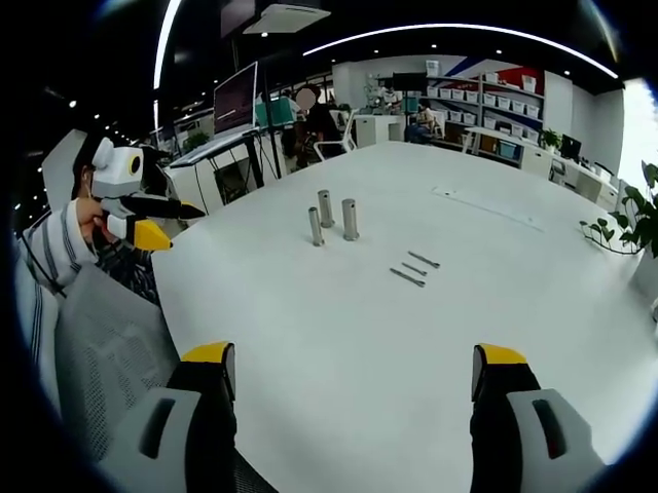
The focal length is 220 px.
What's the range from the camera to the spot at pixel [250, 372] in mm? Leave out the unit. 181
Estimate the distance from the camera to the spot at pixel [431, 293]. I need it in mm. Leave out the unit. 247
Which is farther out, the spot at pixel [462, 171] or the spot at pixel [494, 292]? spot at pixel [462, 171]
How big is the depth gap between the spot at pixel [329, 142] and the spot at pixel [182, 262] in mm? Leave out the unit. 1647
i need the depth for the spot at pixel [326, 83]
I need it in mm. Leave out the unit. 4818
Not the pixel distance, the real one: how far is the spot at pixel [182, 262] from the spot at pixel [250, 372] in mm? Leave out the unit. 290
